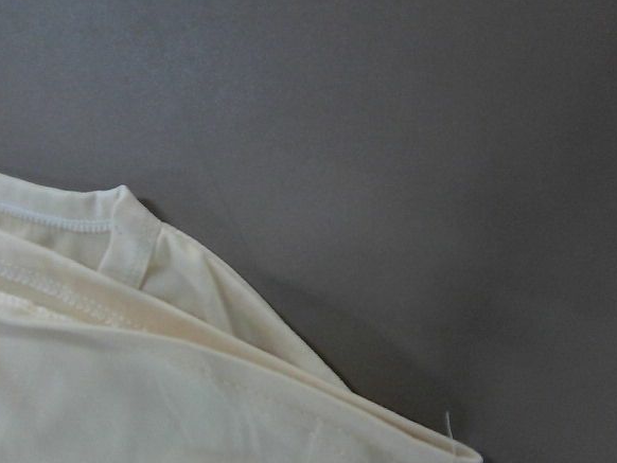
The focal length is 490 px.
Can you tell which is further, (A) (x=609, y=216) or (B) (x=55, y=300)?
(B) (x=55, y=300)

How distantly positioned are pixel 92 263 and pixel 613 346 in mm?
188

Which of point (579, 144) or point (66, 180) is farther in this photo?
point (66, 180)

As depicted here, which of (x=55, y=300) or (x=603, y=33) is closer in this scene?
(x=603, y=33)

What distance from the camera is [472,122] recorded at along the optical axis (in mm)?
168

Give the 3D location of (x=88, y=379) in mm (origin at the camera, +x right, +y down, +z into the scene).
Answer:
(-87, 58, 191)

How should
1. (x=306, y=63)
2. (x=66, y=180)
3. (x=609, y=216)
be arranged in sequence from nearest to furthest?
(x=609, y=216)
(x=306, y=63)
(x=66, y=180)

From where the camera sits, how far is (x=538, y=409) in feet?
0.53

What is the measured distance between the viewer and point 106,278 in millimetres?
188

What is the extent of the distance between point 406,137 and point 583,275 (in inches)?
2.88

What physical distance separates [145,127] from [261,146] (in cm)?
4.9

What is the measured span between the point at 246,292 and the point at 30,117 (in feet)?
0.40

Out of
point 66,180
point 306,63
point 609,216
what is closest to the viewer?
point 609,216

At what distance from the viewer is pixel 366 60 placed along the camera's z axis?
0.578ft

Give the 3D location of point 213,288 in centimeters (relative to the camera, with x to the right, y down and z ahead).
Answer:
(-3.5, 2.1, 18.0)

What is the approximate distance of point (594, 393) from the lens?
15.7 centimetres

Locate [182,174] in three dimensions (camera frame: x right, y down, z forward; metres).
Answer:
(-0.049, -0.022, 0.190)

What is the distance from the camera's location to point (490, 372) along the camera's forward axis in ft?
0.54

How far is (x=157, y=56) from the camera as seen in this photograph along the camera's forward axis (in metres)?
0.20

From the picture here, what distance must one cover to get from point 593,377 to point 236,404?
11.8cm

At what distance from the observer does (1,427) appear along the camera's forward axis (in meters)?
0.20

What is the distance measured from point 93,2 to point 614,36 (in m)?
0.20

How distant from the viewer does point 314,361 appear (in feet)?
0.57
